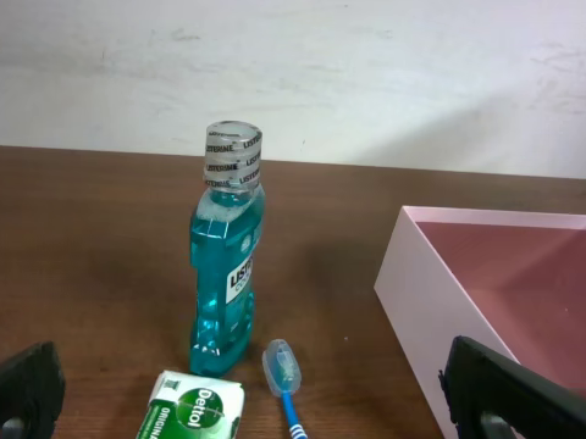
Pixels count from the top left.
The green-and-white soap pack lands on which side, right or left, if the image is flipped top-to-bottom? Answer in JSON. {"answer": "left"}
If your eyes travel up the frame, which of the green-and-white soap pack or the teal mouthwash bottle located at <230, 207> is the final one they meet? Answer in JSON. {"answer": "the teal mouthwash bottle"}
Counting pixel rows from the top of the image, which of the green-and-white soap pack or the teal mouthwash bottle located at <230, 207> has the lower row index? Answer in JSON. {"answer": "the teal mouthwash bottle"}
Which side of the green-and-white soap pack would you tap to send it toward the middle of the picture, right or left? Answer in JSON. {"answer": "left"}
